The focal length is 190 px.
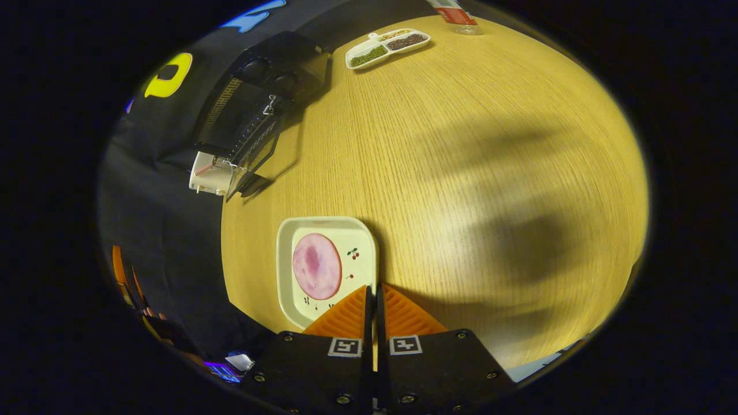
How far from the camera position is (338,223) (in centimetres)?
16.3

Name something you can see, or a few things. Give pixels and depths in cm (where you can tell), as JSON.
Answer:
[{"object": "divided snack tray", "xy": [387, 47]}, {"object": "cream square plate", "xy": [357, 270], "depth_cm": 15.5}, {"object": "open oven", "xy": [253, 110], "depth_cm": 33.8}]

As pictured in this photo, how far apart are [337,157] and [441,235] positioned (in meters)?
0.148

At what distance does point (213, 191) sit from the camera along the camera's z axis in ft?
1.453

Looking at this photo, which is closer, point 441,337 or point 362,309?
point 441,337

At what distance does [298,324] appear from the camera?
0.533 ft

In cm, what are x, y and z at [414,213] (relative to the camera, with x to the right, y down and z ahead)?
(3.3, 0.2, 13.9)

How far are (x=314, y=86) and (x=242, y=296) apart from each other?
1.856 ft

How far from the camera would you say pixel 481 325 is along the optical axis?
93mm

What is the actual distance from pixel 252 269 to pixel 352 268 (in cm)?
28.1

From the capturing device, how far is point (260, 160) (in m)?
0.232

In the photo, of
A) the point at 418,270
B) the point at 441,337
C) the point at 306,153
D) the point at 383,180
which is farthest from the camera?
the point at 306,153

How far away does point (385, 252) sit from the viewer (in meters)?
0.148

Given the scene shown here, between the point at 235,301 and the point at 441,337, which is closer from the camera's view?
the point at 441,337

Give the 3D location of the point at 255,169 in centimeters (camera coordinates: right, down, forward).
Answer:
(-17.5, -7.2, 23.2)

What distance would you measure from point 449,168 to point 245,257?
429 millimetres

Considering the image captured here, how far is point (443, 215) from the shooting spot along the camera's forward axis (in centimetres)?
12.6

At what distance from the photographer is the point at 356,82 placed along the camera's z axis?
0.214 metres
